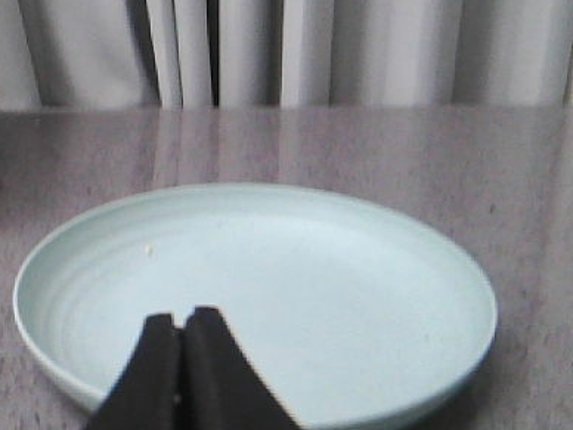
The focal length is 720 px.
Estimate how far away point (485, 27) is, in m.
0.679
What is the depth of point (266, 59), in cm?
68.4
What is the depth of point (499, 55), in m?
0.679
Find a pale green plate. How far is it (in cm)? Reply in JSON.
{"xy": [362, 315], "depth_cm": 31.9}
